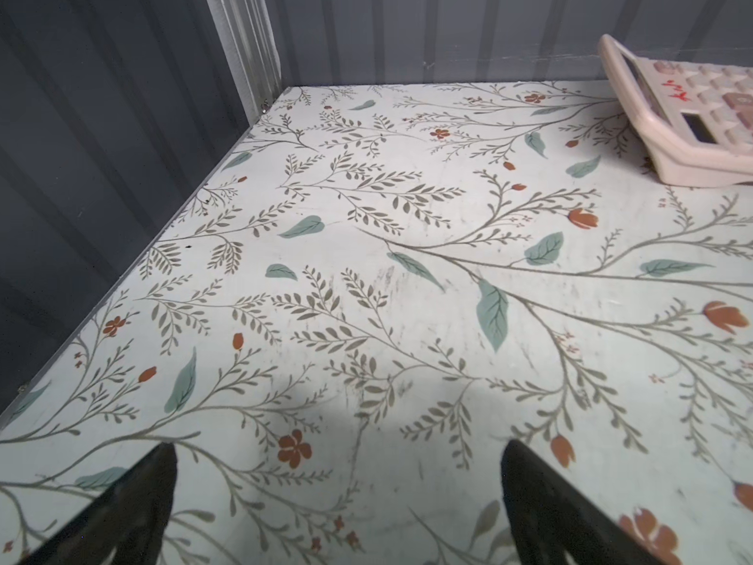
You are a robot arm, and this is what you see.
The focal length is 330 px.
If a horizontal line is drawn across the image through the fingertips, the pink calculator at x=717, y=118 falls above it.
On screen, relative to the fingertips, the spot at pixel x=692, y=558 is lower.
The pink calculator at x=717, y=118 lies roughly 0.283m from the fingertips.
